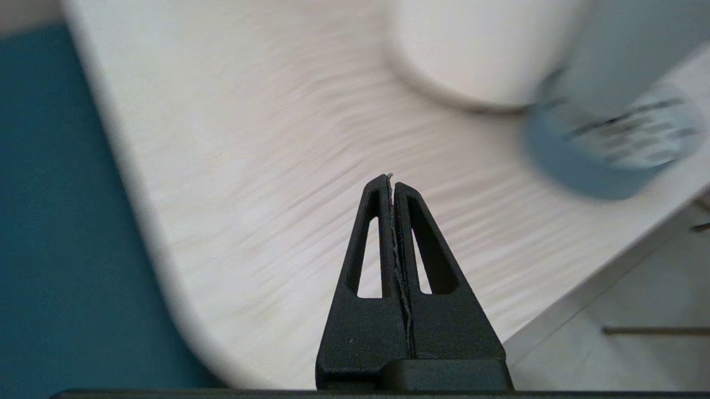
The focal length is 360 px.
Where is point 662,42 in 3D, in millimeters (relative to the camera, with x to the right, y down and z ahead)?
(195, -102, 226)

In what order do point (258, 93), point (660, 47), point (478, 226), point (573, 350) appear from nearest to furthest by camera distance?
point (660, 47) → point (478, 226) → point (258, 93) → point (573, 350)

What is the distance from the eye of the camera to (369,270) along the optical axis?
11.08 inches

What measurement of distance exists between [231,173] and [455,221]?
201 mm

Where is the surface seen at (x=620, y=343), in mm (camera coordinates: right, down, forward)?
(715, 372, 955)

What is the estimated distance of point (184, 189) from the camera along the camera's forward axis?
314mm

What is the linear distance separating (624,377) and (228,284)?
42.66 inches

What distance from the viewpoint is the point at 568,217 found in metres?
0.309

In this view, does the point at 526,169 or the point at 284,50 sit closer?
the point at 526,169

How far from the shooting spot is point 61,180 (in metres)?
0.649

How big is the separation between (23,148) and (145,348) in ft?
1.593

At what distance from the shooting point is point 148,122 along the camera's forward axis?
35.3 centimetres

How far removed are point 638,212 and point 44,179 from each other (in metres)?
0.872

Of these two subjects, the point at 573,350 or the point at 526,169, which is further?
the point at 573,350

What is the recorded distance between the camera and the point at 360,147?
34.3cm

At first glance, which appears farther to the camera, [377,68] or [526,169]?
[377,68]

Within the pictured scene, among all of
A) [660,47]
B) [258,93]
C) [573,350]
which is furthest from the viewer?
[573,350]

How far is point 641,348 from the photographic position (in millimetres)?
949

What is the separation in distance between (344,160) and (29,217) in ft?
1.983

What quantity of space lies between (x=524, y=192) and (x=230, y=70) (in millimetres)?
325

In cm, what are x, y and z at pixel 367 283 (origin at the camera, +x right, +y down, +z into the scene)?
(1.1, 6.0, 27.8)

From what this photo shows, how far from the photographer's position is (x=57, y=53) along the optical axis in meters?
0.834

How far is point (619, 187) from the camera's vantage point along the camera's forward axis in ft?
0.979
